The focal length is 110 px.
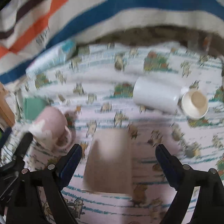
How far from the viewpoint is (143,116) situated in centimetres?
26.7

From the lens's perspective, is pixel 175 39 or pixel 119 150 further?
pixel 175 39

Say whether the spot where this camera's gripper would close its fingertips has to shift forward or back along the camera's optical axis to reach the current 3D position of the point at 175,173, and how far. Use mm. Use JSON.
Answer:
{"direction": "back", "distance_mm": 67}

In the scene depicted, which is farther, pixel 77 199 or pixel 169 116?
pixel 169 116

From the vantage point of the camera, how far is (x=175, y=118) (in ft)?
0.79

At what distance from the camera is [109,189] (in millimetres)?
99

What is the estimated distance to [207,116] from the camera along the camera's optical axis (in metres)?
0.22

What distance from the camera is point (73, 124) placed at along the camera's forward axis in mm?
298

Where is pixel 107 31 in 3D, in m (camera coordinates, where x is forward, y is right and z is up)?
(0.250, -0.017, 0.242)

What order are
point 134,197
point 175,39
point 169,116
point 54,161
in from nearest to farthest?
point 134,197 → point 54,161 → point 169,116 → point 175,39

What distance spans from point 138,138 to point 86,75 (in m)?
0.23

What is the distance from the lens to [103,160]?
0.13 meters

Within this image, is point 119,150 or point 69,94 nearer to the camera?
point 119,150

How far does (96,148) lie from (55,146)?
0.14m

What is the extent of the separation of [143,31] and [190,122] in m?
0.37

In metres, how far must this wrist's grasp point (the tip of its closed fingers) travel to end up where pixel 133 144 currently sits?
0.10

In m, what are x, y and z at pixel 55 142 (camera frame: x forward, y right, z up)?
(0.226, -0.141, -0.072)

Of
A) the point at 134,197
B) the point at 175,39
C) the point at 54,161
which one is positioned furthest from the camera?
the point at 175,39

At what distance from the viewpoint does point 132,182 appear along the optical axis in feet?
0.51

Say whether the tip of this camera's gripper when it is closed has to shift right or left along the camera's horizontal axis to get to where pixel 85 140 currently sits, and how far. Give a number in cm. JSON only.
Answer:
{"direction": "left", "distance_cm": 7.6}

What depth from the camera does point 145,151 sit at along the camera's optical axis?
7.69 inches

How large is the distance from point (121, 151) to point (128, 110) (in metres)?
0.17

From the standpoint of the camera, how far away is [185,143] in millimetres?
184

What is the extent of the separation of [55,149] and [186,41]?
0.58 meters

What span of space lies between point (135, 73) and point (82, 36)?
22.5 centimetres

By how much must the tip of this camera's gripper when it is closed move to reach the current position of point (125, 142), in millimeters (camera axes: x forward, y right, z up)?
(26, 11, -4)

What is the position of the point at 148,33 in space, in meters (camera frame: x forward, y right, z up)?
(0.312, 0.135, 0.312)
